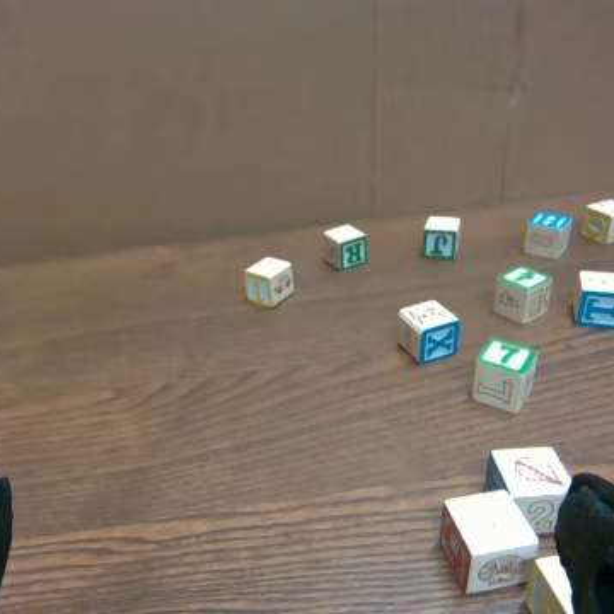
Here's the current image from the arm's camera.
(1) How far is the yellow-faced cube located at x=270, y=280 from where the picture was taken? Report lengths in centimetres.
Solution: 46.2 cm.
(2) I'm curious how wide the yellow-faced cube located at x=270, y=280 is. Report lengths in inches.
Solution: 1.5 in.
